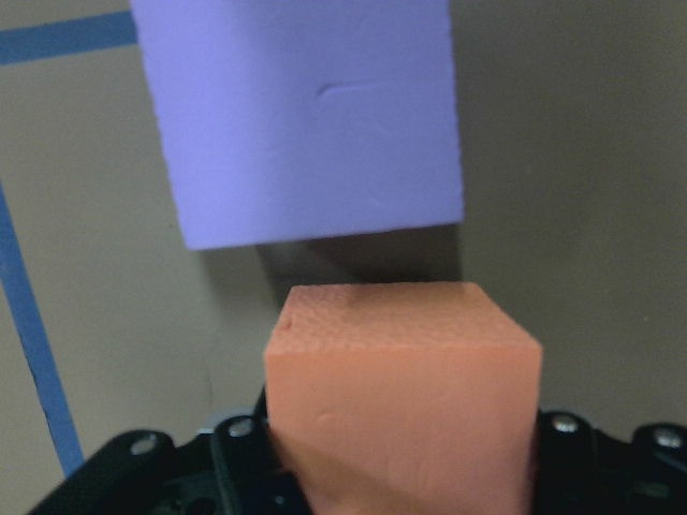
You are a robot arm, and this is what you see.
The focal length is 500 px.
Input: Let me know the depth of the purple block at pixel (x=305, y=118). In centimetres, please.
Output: approximately 9.7 centimetres
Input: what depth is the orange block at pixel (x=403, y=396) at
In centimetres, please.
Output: approximately 10.8 centimetres
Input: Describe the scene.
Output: An orange block is between the black gripper's fingers at the bottom of the view, with a purple block just beyond it. The plain greyish-beige surface below has strips of blue tape on the left side.
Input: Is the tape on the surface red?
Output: No, the tape is blue.
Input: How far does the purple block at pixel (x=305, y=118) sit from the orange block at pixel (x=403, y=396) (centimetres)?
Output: approximately 6.2 centimetres
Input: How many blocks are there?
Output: There are two blocks.
